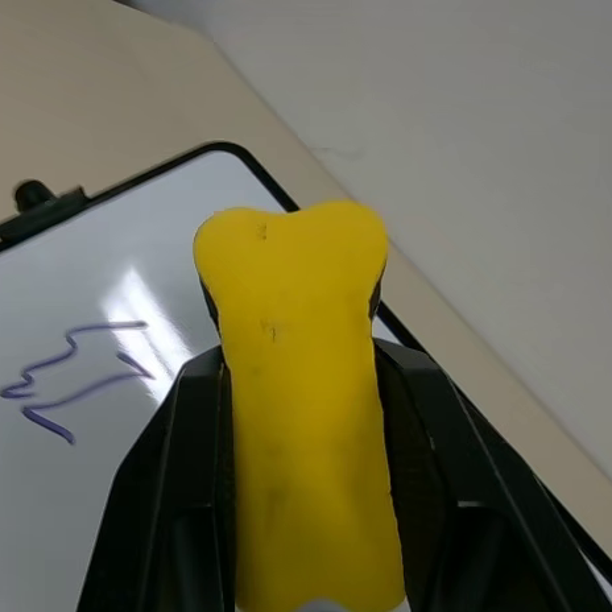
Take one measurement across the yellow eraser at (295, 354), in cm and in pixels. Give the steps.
Physical span ≈ 6.4 cm
Endpoints: (288, 214), (309, 601)
Span in the image = √((309 − 288)² + (601 − 214)²) = 388 px
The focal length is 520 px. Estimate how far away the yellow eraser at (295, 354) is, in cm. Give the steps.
Distance = focal length × physical span ÷ span in the image = 520 × 6.4 ÷ 388 = 8.6 cm
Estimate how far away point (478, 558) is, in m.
0.063
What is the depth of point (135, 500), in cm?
6.2
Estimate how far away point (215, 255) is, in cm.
9.4
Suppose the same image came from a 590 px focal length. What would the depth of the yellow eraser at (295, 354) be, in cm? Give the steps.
Distance = focal length × physical span ÷ span in the image = 590 × 6.4 ÷ 388 = 9.7 cm
